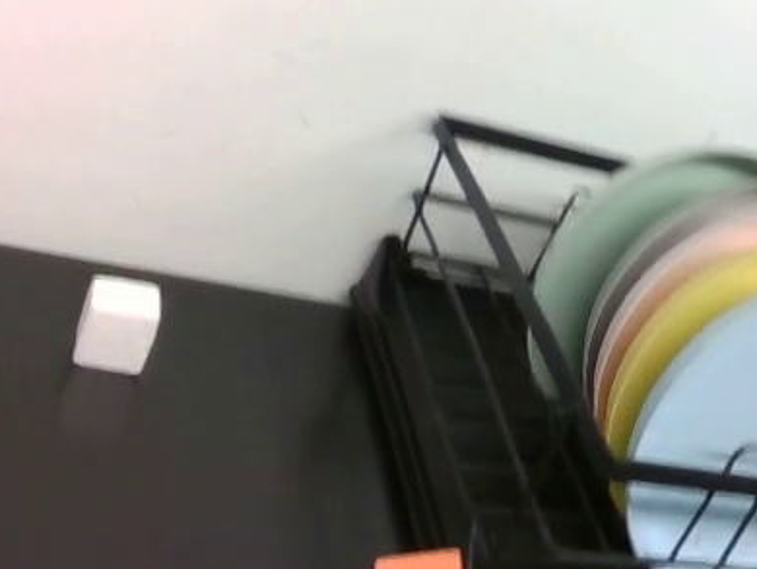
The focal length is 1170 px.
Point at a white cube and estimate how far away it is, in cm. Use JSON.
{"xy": [117, 327], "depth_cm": 59.4}
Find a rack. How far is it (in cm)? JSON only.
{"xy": [519, 468], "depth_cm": 57.1}
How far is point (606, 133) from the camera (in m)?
0.777
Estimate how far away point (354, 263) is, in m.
0.763
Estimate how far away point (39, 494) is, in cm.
51.6
